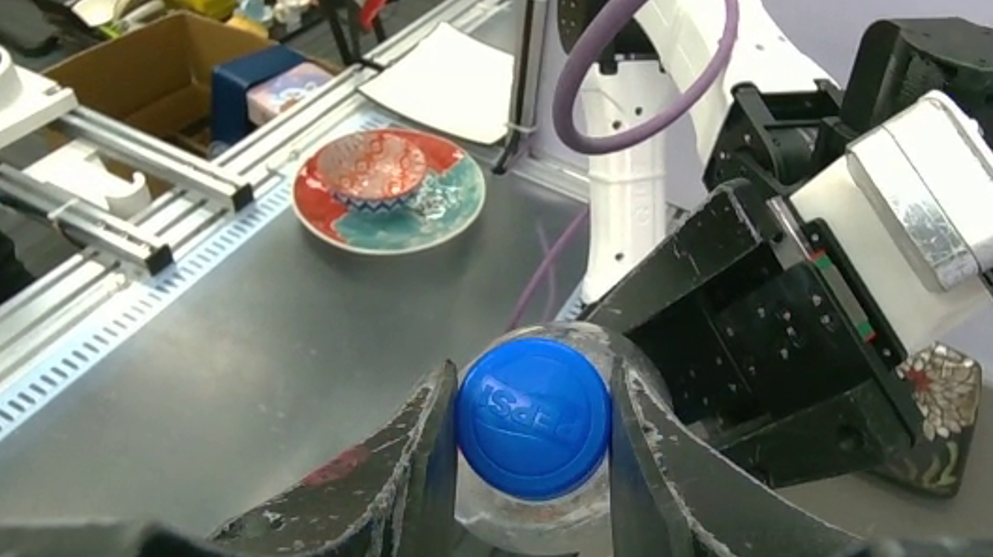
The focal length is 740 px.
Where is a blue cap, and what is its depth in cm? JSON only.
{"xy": [534, 404], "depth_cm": 13.0}
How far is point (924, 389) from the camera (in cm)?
75.2
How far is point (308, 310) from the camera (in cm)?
74.6
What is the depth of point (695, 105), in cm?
39.4
